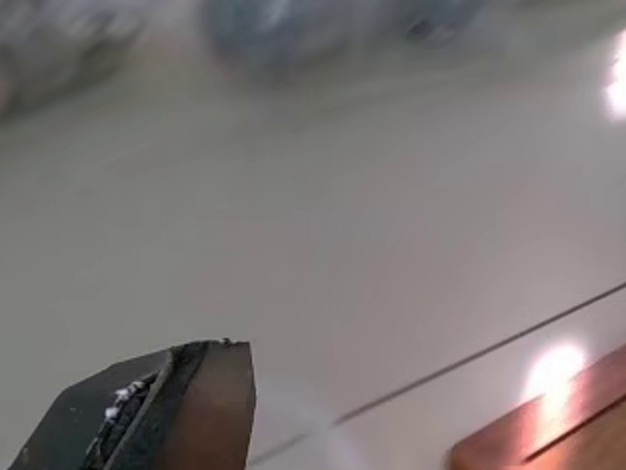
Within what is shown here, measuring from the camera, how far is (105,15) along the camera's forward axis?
15.52 inches

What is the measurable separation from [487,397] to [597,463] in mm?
45

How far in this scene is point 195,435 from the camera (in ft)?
0.263

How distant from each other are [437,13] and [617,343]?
0.234m

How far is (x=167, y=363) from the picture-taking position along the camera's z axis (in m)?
0.084

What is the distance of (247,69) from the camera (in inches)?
15.91

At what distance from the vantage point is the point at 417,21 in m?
0.442

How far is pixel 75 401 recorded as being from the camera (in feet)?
0.252

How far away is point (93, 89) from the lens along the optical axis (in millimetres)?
390

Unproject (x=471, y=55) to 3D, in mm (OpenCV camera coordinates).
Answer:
(85, -96, 425)

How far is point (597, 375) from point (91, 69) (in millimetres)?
276

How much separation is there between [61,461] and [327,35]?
0.380 m

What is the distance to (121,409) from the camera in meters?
0.075

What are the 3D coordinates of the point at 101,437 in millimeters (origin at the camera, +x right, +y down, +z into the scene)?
(-19, 18, 71)

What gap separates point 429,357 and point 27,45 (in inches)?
9.00

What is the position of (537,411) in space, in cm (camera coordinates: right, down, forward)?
(7.5, 5.9, 25.5)

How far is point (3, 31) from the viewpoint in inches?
14.46
